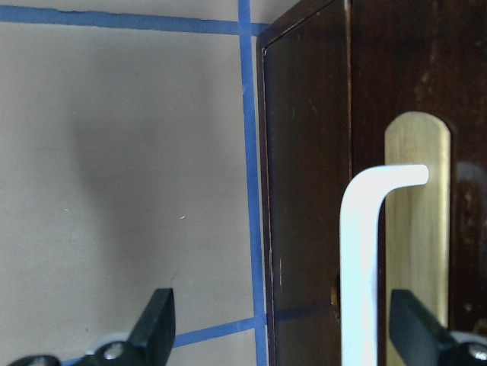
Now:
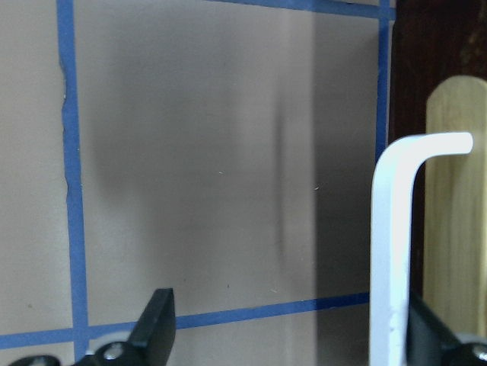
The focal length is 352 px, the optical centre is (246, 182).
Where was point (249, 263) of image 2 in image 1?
[106, 307]
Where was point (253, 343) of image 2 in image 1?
out of view
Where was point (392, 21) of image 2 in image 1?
[254, 37]
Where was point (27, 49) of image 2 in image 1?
out of view
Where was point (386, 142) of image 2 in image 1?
[257, 165]
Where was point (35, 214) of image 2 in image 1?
out of view
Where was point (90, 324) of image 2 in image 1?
out of view
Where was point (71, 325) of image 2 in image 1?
out of view
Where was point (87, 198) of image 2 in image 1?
out of view
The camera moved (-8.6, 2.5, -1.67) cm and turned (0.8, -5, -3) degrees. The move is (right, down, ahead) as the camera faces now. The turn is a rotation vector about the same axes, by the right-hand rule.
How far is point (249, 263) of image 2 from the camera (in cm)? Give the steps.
Match in image 1: (106, 307)
Lens distortion: small
Without the rotation = (106, 307) rotated by (-0.8, 5, 3) degrees = (134, 302)
Shift in x = 134 - 249 = -115 px
Pixels from centre = 134 - 246 = -112 px
Depth = (focal length · move right - pixels from centre · move ahead) / shift = (352 · (-8.6) - (-112) · (-1.67)) / (-115) = (-3027.2 - 187.04) / (-115) = -3214.24 / (-115) = 27.9 cm
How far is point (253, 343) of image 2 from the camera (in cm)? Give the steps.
Match in image 1: out of view, so can't triangulate
Depth by eye ≈ 28.4 cm
